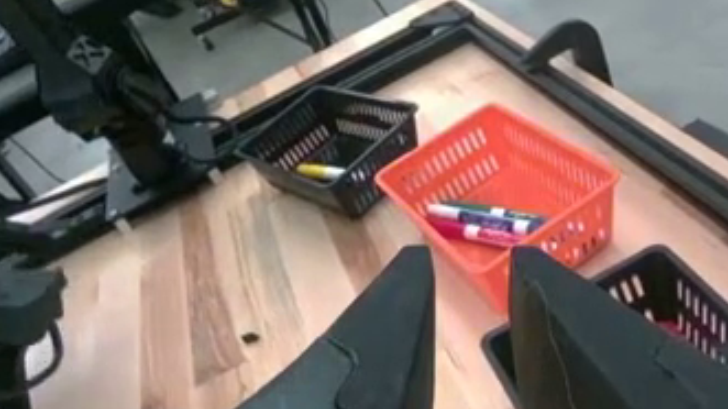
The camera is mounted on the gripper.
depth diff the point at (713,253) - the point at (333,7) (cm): -299
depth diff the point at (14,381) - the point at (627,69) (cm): -164
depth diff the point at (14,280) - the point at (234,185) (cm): -22
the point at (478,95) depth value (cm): 67
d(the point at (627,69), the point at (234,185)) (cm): 176
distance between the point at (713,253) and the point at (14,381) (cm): 47
